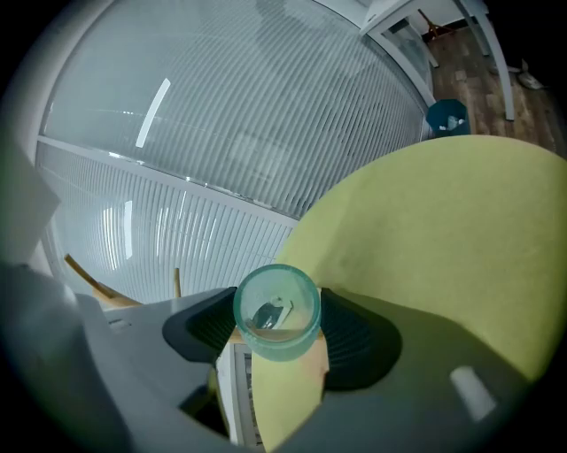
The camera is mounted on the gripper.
<question>Measure the straight-line distance from the spot at pixel column 368, row 199 to the spot at pixel column 201, row 251. I need it in cm. Round it. Write numbers in words.</question>
<answer>Fifty-three centimetres</answer>
<question>Estimate how far from the lens the spot at pixel column 357, row 179 is. I need it in cm. Round it. Write numbers in words.</question>
<answer>Twenty-four centimetres</answer>
<question>the spot at pixel column 369, row 182 vs the spot at pixel column 201, row 251, which is further away</question>
<answer>The spot at pixel column 201, row 251</answer>
<question>What distance is the spot at pixel column 351, row 155 from the camera at in cm? Round it. Write numbers in words.</question>
<answer>Forty-four centimetres</answer>
<question>Give an estimate of the distance between the spot at pixel column 340, row 116 and the spot at pixel column 351, row 155. I need it in cm. Round it. Write numbers in words.</question>
<answer>Fifteen centimetres</answer>
